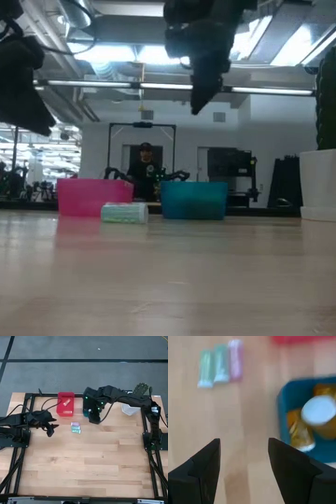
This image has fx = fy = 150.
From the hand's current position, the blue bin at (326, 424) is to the right.
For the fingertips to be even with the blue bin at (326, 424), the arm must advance 10.8 cm.
